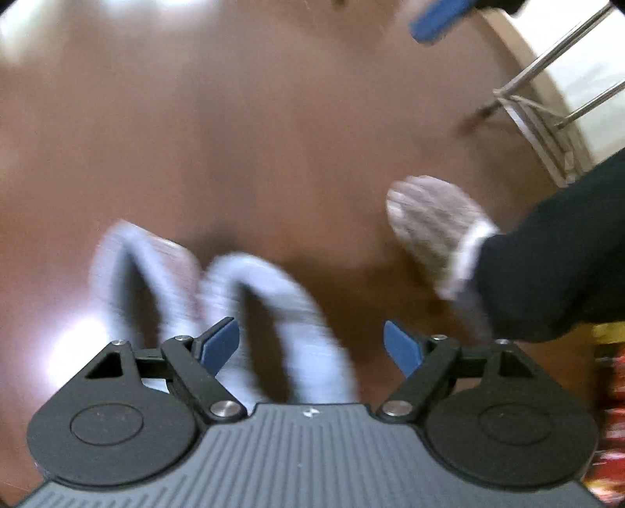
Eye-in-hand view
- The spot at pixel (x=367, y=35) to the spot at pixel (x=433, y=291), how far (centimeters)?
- It comes to 32.1 cm.
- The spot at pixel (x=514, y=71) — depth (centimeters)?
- I'd say 40.7 cm.
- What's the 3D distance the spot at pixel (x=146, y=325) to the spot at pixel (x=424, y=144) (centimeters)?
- 30.5 cm or so.
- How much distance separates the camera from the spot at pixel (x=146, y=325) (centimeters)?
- 17.0 cm, roughly.
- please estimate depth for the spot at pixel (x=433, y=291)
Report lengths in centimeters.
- 25.4 cm or so.
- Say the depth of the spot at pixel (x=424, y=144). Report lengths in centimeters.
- Depth: 28.0 cm.
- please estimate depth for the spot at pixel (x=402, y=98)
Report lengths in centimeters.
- 28.4 cm or so.
